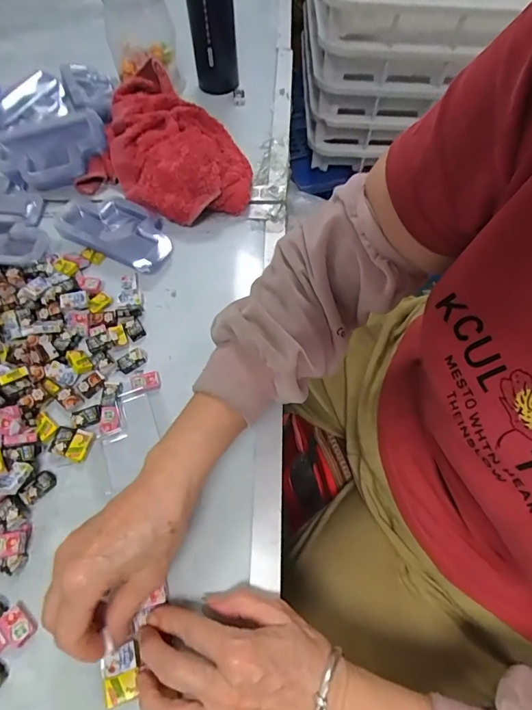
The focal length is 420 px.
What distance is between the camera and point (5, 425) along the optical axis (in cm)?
36.6

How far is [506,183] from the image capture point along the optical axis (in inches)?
8.05

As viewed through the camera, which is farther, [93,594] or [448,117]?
[93,594]

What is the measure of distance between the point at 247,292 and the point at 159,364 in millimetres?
132

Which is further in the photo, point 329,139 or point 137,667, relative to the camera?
point 329,139

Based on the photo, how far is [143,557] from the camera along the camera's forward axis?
270 mm

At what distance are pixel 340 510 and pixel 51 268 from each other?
1.367 ft

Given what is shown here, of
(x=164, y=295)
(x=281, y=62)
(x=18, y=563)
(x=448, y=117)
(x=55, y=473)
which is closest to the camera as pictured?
(x=448, y=117)

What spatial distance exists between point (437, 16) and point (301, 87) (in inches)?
15.38

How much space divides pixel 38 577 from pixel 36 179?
451mm

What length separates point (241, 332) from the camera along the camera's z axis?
12.63 inches

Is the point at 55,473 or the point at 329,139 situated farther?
the point at 329,139

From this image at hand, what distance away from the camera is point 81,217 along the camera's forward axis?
0.495 m

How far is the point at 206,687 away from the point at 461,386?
0.824 ft

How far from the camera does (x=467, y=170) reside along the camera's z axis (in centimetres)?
21.7

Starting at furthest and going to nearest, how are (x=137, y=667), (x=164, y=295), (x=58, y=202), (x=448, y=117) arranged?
1. (x=58, y=202)
2. (x=164, y=295)
3. (x=137, y=667)
4. (x=448, y=117)

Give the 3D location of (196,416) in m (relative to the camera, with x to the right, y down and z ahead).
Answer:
(-0.051, 0.045, 0.307)

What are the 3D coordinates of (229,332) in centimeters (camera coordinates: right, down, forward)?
(-2.9, -1.8, 32.6)

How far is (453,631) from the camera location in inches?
14.22

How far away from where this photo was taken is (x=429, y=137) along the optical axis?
0.235m

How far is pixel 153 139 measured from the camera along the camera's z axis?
531 millimetres

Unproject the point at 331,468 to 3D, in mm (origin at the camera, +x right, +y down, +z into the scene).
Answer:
(86, 148, 546)

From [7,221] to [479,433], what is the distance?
1.764 ft
